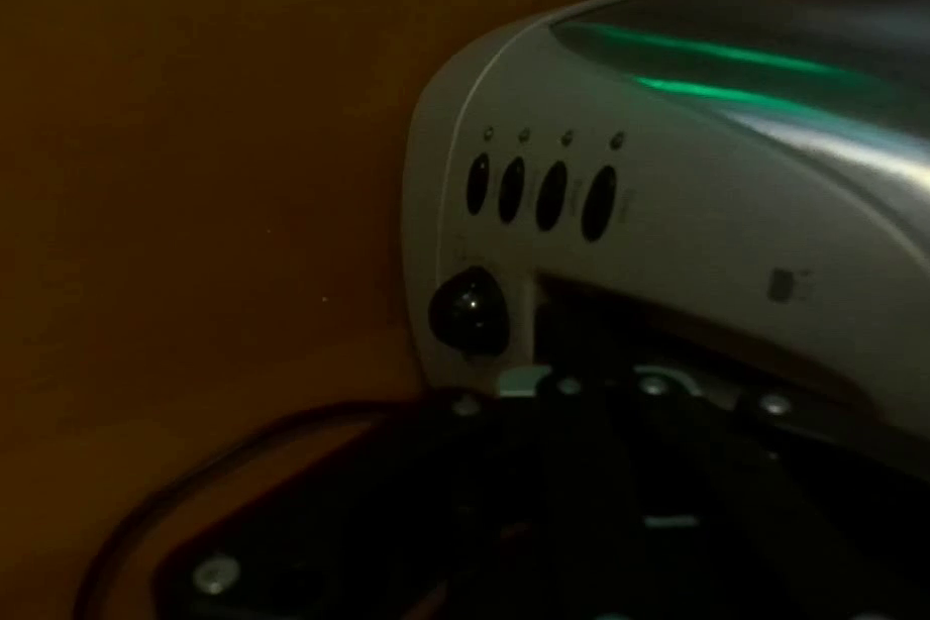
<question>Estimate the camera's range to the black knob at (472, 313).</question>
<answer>Roughly 20.2 centimetres.</answer>
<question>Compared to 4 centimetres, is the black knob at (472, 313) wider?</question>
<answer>no</answer>
